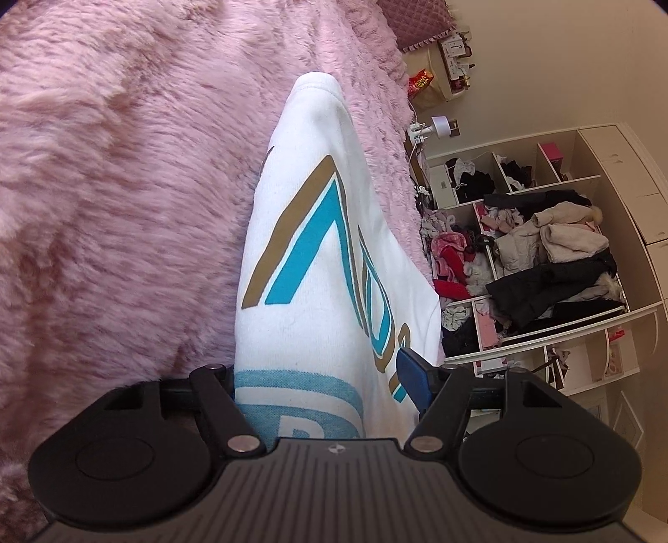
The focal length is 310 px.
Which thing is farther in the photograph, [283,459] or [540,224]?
[540,224]

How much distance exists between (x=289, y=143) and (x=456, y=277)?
2128 millimetres

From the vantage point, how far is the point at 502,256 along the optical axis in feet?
6.422

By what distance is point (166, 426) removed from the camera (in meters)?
0.061

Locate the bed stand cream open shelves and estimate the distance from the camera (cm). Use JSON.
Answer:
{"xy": [437, 85], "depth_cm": 154.9}

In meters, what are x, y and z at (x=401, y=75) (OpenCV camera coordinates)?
(0.291, -0.906, 1.157)

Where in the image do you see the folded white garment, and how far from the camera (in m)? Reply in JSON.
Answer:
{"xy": [317, 259], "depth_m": 0.111}

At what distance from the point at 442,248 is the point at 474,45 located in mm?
1506

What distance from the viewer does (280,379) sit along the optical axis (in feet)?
0.297

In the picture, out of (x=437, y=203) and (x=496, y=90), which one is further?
(x=437, y=203)

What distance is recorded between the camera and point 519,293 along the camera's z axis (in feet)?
5.693

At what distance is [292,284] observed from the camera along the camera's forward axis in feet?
0.340

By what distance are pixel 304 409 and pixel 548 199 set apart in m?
2.587

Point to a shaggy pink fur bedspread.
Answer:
(125,188)

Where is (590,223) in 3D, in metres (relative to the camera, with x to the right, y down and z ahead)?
(1.925, -0.426, 1.762)

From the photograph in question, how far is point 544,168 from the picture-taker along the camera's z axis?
2222mm

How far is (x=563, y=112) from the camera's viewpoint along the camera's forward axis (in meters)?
1.844

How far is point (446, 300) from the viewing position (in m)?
1.980

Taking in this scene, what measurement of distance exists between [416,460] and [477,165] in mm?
2947

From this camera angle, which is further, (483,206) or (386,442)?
(483,206)
